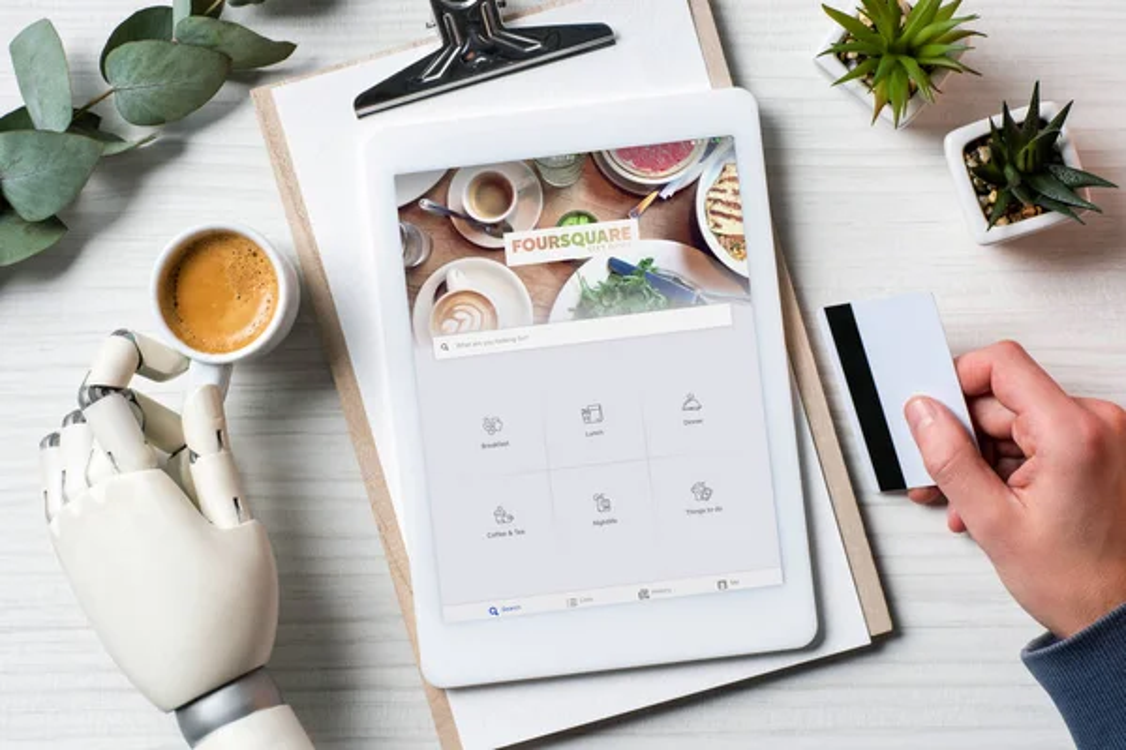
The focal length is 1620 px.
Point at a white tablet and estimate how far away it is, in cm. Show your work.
Location: (588, 389)
Edge pixels: (554, 113), (622, 664)
Span in the image = sqrt((622 - 554)^2 + (664 - 113)^2) = 555 px
Actual span: about 24.2 cm
Depth = focal length * actual span / span in the image = 1620 * 24.2 / 555 = 70.6 cm
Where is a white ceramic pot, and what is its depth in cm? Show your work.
Location: (971, 195)
Edge pixels: (974, 239), (1044, 102)
Span in the image = sqrt((1044 - 974)^2 + (239 - 102)^2) = 154 px
Actual span: about 6.6 cm
Depth = focal length * actual span / span in the image = 1620 * 6.6 / 154 = 69.4 cm
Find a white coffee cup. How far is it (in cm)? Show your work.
Location: (256, 347)
Edge pixels: (224, 224), (226, 390)
Span in the image = sqrt((226 - 224)^2 + (390 - 224)^2) = 166 px
Actual span: about 7.0 cm
Depth = focal length * actual span / span in the image = 1620 * 7.0 / 166 = 68.3 cm
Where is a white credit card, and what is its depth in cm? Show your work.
Location: (894, 377)
Edge pixels: (882, 300), (907, 488)
Span in the image = sqrt((907 - 882)^2 + (488 - 300)^2) = 190 px
Actual span: about 8.2 cm
Depth = focal length * actual span / span in the image = 1620 * 8.2 / 190 = 69.9 cm
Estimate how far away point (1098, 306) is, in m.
0.73
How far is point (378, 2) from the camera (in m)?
0.73
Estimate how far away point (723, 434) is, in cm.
70.7
